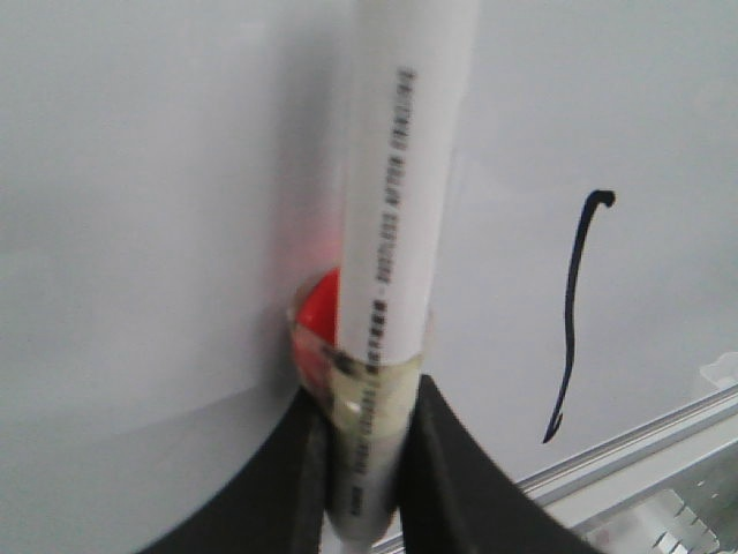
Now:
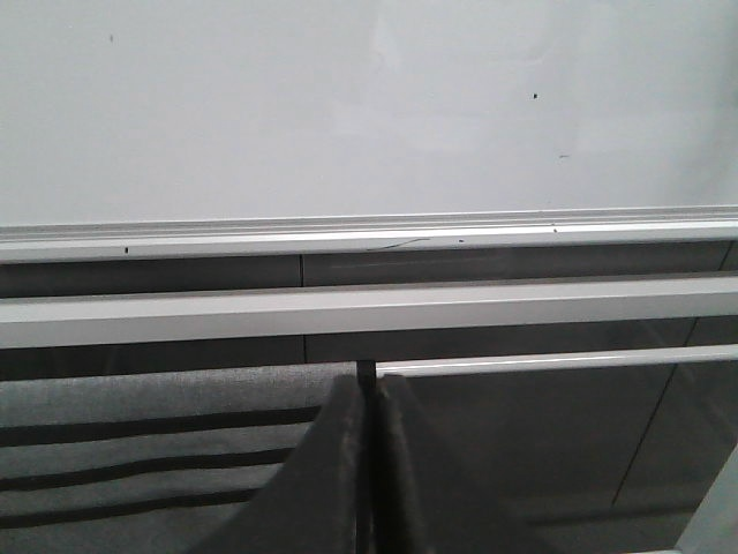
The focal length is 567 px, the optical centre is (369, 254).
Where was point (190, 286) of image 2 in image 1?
out of view
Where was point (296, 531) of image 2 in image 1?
on the gripper
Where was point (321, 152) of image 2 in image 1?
out of view
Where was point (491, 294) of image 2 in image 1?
out of view
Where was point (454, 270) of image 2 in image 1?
out of view
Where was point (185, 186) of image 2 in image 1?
out of view
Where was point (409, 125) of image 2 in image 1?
out of view
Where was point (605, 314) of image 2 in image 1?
out of view
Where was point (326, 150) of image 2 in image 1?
out of view
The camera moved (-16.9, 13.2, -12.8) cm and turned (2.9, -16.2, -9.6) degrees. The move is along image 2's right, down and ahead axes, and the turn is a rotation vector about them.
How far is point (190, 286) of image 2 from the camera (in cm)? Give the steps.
Same point in image 1: out of view, so can't triangulate
Depth ≈ 32.2 cm
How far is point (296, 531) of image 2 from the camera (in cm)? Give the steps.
Same point in image 1: it moves with the camera, so can't triangulate
Depth ≈ 6.4 cm
